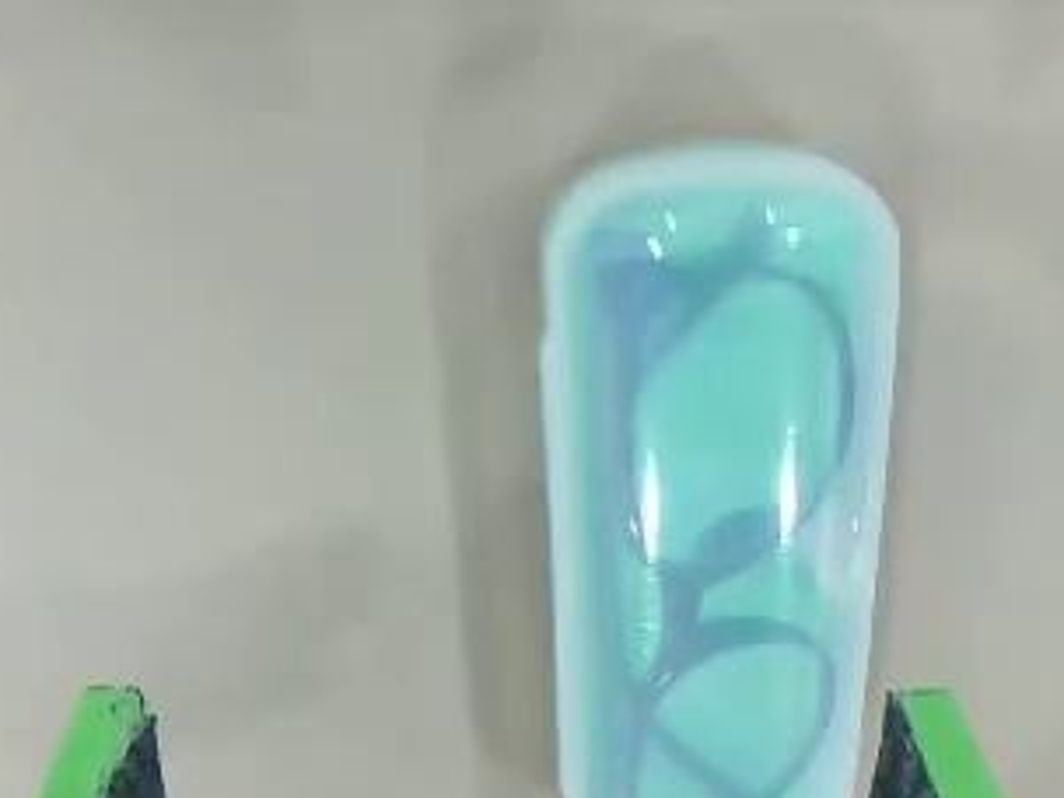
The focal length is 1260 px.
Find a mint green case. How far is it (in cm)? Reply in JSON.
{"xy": [719, 278], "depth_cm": 20.8}
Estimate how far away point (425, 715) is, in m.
0.264
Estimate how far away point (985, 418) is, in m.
0.245
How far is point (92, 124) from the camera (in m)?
0.208
